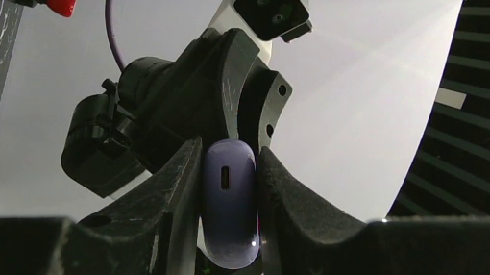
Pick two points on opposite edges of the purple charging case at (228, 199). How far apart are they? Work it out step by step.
Actual size ≈ 4.7 cm
Edge pixels: (226, 139), (231, 268)
Size in pixels = √((231 - 226)² + (268 - 139)²) = 129 px
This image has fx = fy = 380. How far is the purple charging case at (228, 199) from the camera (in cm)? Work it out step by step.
Depth = focal length · actual size / size in pixels = 380 · 4.7 / 129 = 13.8 cm
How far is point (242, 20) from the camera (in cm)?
26.9
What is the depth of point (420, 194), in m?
2.190
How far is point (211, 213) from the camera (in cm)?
13.4
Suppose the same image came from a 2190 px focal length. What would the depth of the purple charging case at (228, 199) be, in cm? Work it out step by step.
Depth = focal length · actual size / size in pixels = 2190 · 4.7 / 129 = 79.8 cm
